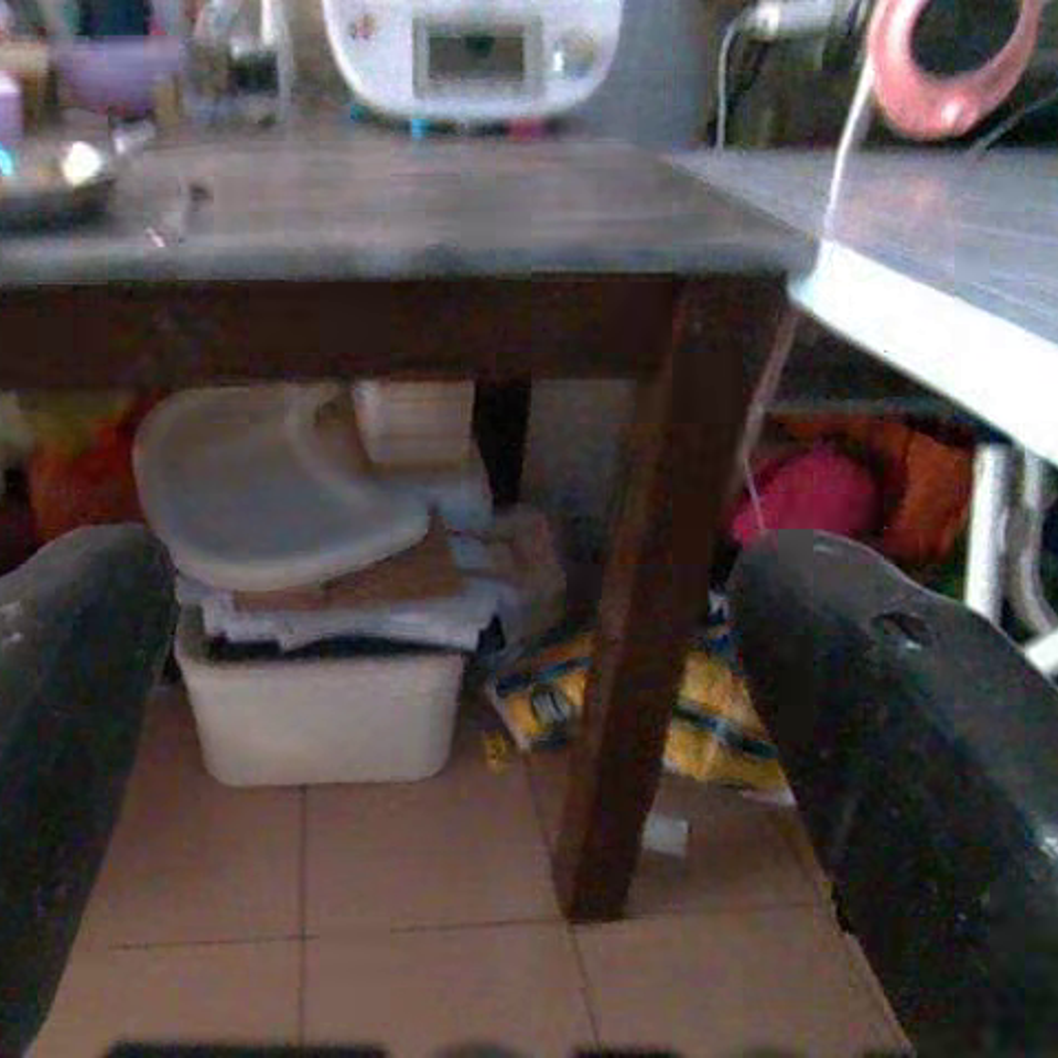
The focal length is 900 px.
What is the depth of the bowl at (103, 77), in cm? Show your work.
Real size: about 11.3 cm
Endpoints: (58, 77), (175, 77)
Size in pixels = 175 - 58 = 117 px
Depth = focal length * real size / size in pixels = 900 * 11.3 / 117 = 86.9 cm
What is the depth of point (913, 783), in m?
0.069
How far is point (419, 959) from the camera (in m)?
0.918
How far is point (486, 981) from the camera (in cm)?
90.4
